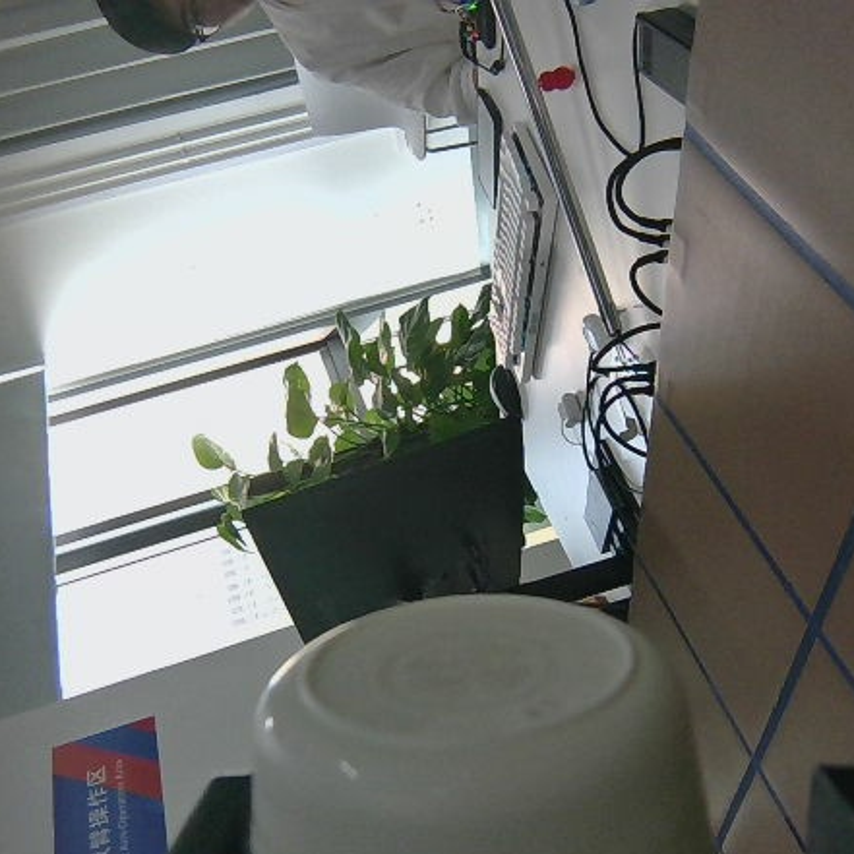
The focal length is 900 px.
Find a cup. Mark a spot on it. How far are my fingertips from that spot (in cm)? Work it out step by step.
Where the fingertips would meet: at (529, 789), depth ≈ 16.0 cm
Cup: at (473, 760), depth ≈ 11.6 cm
Ahead = object depth - fingertip depth = 11.6 - 16.0 = -4.4 cm
Right of the fingertips ≈ -1.0 cm
Down from the fingertips ≈ -2.0 cm
Distance = √(ahead² + right² + down²) = √((-4.4)² + (-1.0)² + (-2.0)²) = 4.9 cm
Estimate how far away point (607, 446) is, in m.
1.150
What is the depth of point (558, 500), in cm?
150.3
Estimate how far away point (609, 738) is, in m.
0.121
